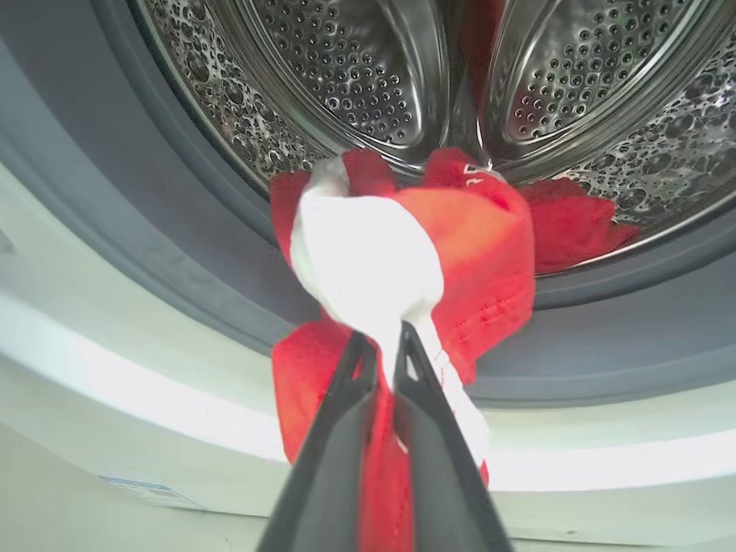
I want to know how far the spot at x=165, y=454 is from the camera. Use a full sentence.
Along the camera's viewing axis, the spot at x=165, y=454 is 10.5 inches out.

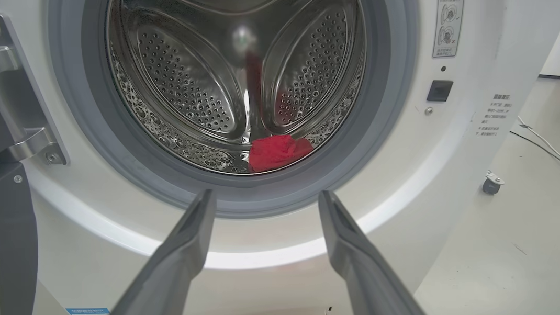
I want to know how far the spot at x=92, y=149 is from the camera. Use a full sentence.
Along the camera's viewing axis, the spot at x=92, y=149 is 10.0 inches out.

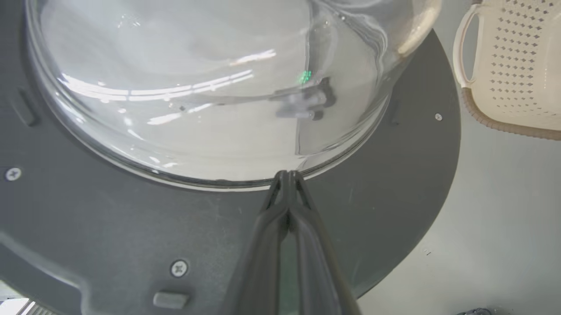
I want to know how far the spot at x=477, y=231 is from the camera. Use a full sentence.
Along the camera's viewing axis, the spot at x=477, y=231 is 16.3 inches out.

